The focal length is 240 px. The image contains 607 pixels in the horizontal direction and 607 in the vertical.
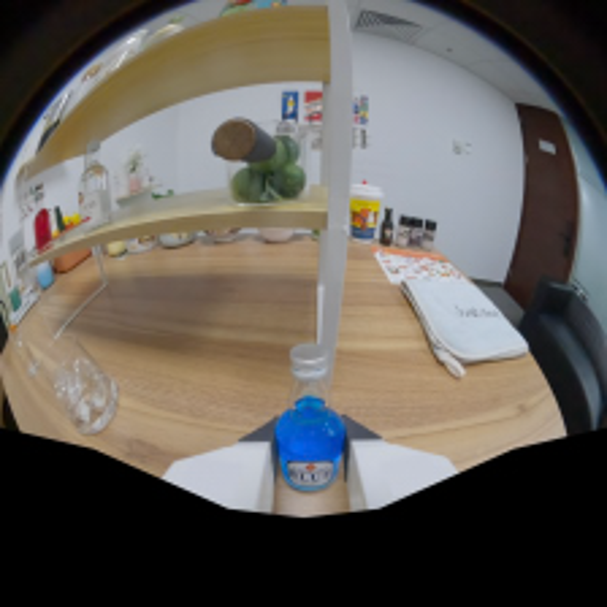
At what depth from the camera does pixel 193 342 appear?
0.263 metres

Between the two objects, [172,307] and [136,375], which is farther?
[172,307]

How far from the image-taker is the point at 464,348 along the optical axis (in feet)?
0.748

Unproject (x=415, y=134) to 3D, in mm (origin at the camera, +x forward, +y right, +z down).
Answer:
(1399, 934, -1426)

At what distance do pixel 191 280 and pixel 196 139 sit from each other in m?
1.906

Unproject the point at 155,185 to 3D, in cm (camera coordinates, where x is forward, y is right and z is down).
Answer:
(126.2, -104.1, -84.4)

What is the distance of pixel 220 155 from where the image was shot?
0.256 feet

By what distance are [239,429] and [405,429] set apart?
142 mm

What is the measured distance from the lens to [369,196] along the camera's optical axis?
0.499 metres

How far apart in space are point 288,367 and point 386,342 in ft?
0.393

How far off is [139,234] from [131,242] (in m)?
0.560

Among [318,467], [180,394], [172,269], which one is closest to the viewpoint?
[318,467]

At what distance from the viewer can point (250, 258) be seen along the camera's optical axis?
482 millimetres

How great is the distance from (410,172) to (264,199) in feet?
6.635

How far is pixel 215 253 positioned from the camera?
0.512 meters

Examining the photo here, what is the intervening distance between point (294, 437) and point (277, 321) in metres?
0.215

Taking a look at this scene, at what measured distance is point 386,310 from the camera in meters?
0.328

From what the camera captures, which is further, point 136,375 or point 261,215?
point 136,375

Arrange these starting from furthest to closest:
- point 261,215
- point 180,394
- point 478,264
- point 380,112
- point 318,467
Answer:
1. point 478,264
2. point 380,112
3. point 180,394
4. point 261,215
5. point 318,467

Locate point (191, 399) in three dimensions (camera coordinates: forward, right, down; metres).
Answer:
(0.195, -0.107, 0.090)

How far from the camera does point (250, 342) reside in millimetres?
267

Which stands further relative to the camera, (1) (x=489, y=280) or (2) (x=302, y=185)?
(1) (x=489, y=280)

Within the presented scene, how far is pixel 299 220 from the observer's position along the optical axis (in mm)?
128
